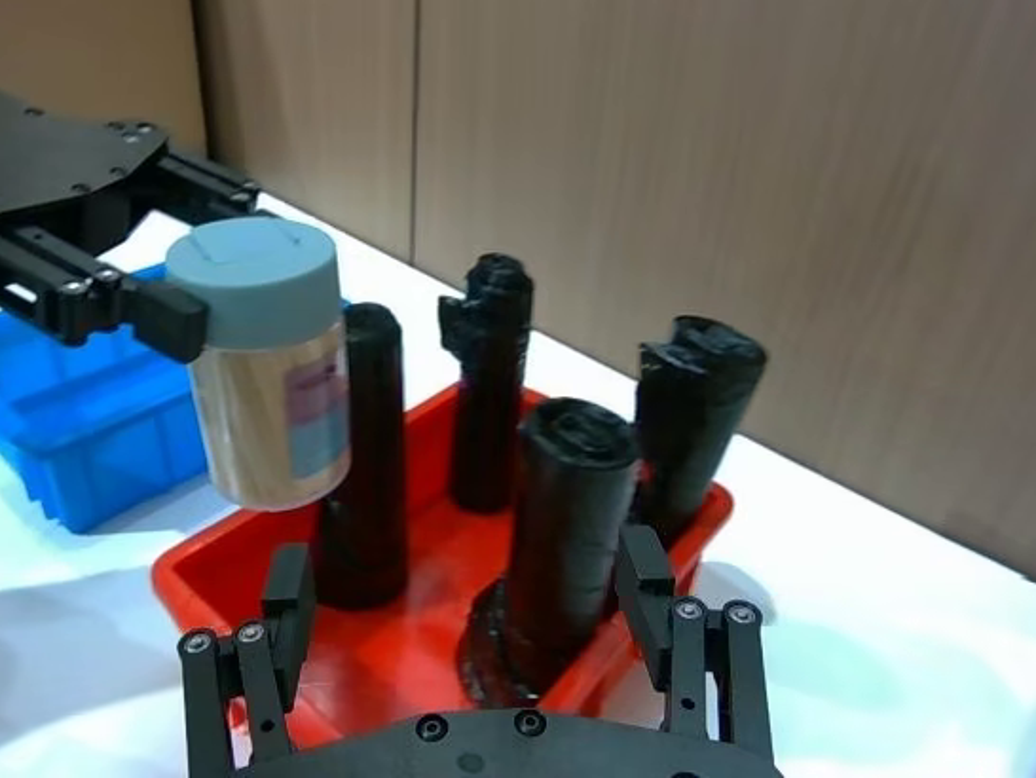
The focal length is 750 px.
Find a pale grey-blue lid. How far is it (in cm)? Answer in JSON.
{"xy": [264, 274], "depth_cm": 20.1}
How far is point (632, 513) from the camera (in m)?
0.372
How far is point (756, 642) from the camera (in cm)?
12.8
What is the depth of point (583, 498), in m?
0.267
